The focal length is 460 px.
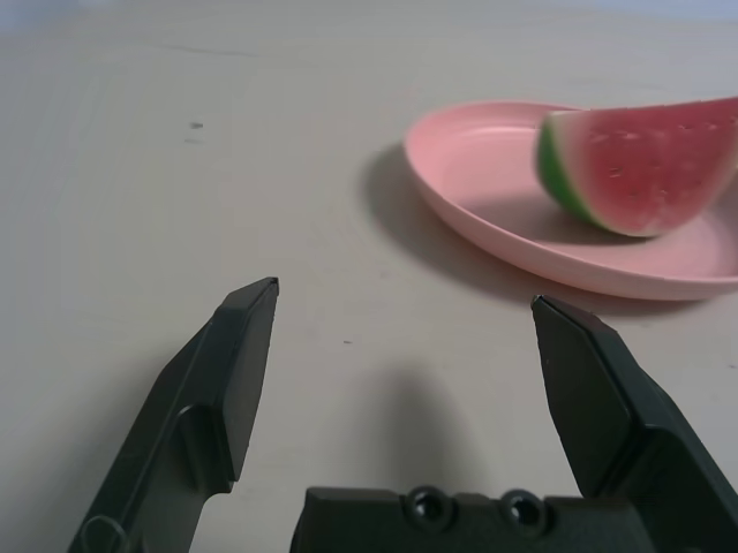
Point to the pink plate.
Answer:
(484, 173)

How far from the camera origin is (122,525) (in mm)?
60

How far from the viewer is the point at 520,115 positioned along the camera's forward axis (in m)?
0.29

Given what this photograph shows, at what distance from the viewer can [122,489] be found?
0.210 ft

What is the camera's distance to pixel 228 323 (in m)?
0.10
